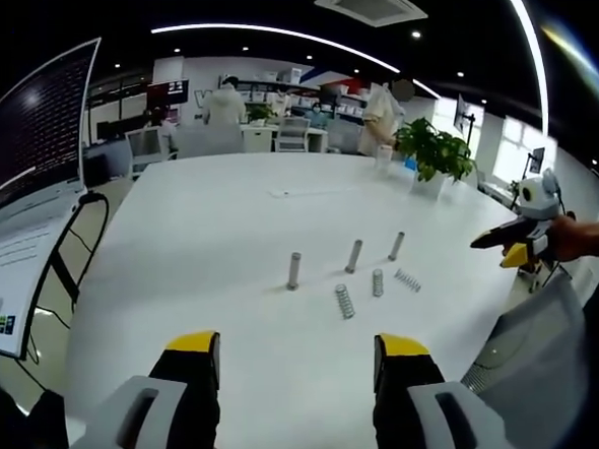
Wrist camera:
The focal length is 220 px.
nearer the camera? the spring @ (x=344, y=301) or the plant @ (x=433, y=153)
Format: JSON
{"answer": "spring"}

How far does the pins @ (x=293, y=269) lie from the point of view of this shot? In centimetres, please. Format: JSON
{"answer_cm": 28.0}

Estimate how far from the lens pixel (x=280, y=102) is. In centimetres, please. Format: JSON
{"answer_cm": 394.4}

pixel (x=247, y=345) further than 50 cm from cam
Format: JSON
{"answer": false}

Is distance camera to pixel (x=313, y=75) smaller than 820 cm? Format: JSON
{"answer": true}

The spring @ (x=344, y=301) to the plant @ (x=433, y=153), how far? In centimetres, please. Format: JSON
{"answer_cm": 76.3}

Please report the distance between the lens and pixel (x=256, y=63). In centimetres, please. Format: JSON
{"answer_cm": 433.4}

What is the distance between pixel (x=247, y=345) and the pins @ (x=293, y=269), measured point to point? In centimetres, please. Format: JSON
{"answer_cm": 11.6}

